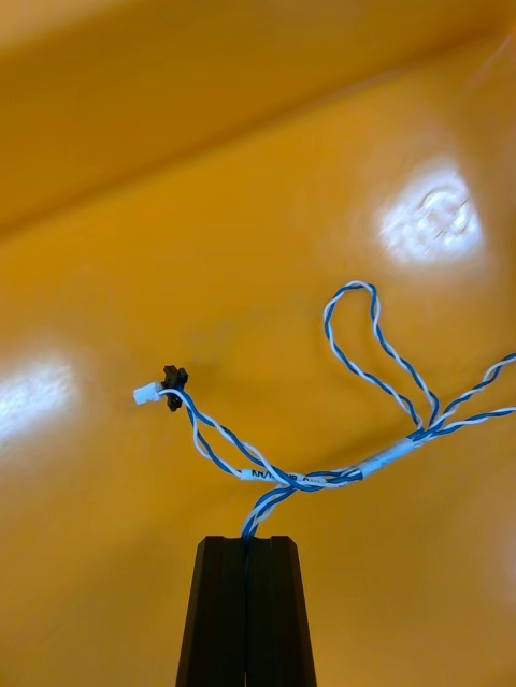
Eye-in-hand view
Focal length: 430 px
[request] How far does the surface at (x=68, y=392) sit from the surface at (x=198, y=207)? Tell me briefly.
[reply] distance from the surface at (x=198, y=207) to the surface at (x=68, y=392) is roughly 8 centimetres
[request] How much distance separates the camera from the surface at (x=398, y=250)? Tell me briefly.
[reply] Seen from the camera, the surface at (x=398, y=250) lies at a depth of 15 centimetres.
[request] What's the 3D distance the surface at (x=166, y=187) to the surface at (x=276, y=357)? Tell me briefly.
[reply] Going straight from the surface at (x=166, y=187) to the surface at (x=276, y=357) covers 7 centimetres.
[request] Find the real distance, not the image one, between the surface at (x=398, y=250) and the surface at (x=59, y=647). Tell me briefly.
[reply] The surface at (x=398, y=250) and the surface at (x=59, y=647) sit about 19 centimetres from each other.
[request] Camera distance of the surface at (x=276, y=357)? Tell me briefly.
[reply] The camera sees the surface at (x=276, y=357) at a depth of 15 centimetres.
